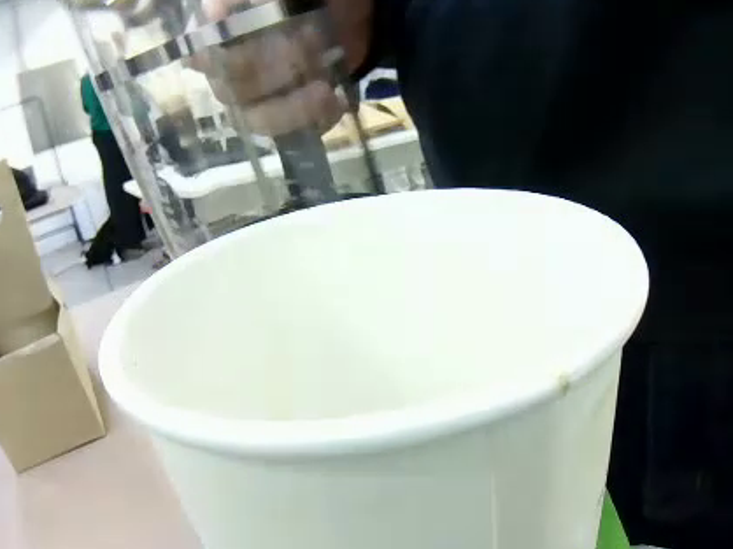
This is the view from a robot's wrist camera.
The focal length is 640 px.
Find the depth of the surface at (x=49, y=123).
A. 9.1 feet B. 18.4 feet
B
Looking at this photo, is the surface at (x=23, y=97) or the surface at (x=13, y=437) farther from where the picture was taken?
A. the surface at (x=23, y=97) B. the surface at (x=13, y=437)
A
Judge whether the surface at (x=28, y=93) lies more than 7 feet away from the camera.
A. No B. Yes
B
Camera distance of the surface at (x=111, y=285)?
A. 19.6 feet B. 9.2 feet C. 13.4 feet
C
